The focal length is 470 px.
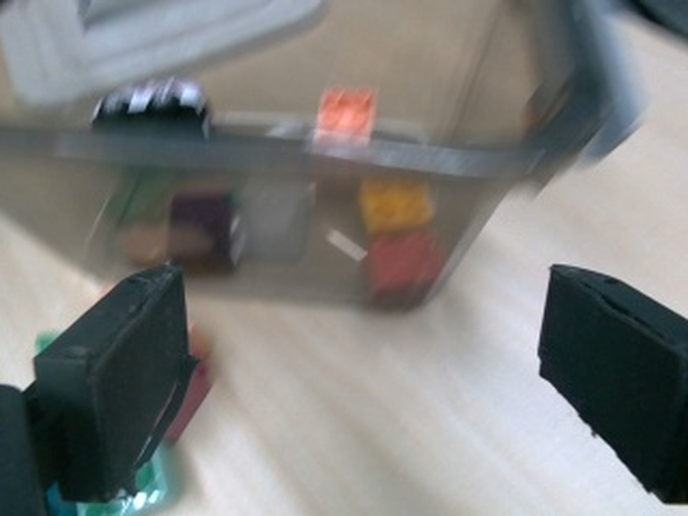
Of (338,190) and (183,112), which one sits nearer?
(338,190)

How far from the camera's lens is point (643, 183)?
27.7 cm

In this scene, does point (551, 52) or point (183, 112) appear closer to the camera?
point (551, 52)

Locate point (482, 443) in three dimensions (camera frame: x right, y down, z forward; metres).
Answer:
(0.060, 0.080, 0.204)

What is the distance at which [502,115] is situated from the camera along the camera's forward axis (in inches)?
7.37

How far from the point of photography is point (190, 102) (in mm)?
246

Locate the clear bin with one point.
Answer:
(299, 140)

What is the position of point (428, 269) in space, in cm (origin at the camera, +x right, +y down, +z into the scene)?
(3.6, 0.5, 20.2)

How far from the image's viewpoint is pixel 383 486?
0.195m

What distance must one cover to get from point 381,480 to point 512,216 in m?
0.156

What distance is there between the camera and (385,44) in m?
0.343

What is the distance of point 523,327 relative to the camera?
0.758 feet

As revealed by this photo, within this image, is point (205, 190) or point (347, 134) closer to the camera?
point (205, 190)

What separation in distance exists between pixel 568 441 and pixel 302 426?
0.115 m

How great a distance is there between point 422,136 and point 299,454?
0.199m

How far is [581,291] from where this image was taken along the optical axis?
0.286 feet

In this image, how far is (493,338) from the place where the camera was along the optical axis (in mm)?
228
